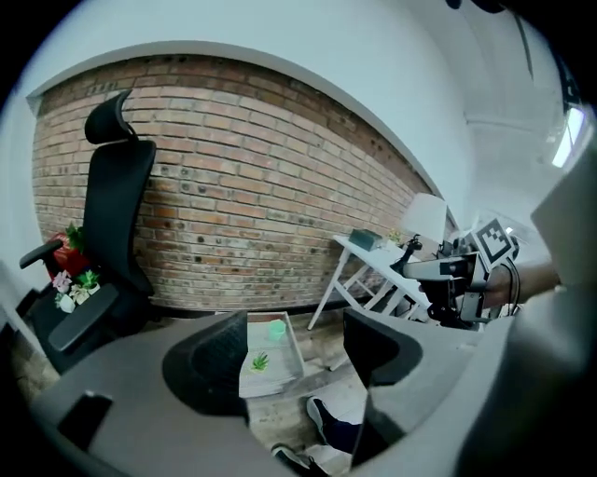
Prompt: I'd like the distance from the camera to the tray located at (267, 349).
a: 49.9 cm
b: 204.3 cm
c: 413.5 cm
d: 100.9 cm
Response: a

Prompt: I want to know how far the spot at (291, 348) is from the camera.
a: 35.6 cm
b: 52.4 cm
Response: b

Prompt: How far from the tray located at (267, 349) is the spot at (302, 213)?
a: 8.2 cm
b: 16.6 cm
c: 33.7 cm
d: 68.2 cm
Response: d

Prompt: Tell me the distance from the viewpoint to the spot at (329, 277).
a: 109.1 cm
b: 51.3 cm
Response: a

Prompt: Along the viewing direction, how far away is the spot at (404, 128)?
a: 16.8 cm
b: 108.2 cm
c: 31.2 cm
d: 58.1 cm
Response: d

